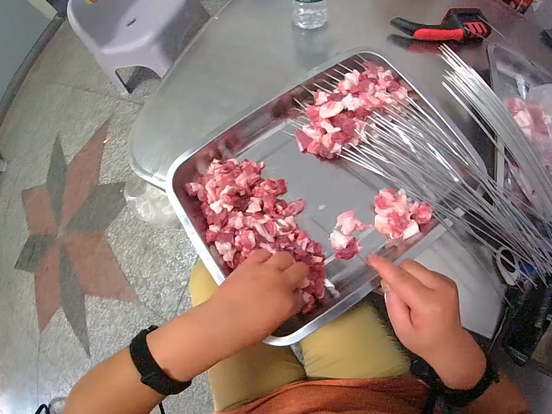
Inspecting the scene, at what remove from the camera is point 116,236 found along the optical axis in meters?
0.960

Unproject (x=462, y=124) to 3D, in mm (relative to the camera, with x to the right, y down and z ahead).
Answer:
(305, -144, 371)

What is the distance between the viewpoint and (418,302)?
7.57 inches

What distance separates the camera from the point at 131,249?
3.094ft

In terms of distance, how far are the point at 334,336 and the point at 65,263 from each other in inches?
49.95

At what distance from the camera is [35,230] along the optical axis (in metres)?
1.128

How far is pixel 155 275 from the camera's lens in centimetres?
90.4

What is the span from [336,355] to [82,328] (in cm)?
116.7

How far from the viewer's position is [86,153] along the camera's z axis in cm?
109.3

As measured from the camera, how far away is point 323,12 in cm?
41.0

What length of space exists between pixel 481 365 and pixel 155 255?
969 mm

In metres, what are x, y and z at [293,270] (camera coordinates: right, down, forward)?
(0.017, 0.063, 0.268)

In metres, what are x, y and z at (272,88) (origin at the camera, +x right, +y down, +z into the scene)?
(-0.007, -0.180, 0.393)

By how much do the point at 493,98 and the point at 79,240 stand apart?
143.3cm

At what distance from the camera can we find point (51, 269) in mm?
1033

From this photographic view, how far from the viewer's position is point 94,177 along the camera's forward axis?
3.424 ft
